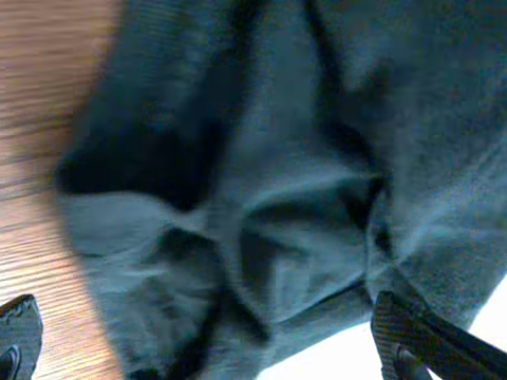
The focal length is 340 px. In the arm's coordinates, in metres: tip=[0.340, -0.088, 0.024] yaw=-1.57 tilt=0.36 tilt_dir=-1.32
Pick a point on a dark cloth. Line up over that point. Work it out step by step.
Dark cloth: at (303, 168)
Spot straight below the gripper: (179, 261)
Gap right in the image ≈ 0.042 m
Gap up in the image ≈ 0.031 m
Image right, in the arm's axes = (cos(yaw), sin(yaw)) = (cos(-1.57), sin(-1.57)) = (0.001, -1.000)
Image up, in the arm's axes = (-sin(yaw), cos(yaw)) = (1.000, 0.001)
Move = gap right × image right + gap up × image up = 0.042 × (0.001, -1.000) + 0.031 × (1.000, 0.001) = (0.031, -0.042) m
New position = tip + move = (0.340, -0.088) + (0.031, -0.042) = (0.371, -0.130) m
Length of the move = √(0.031² + (-0.042)²) = 0.052 m
Already lined up (within 0.02 m)? 0.052 ≥ 0.02, so no
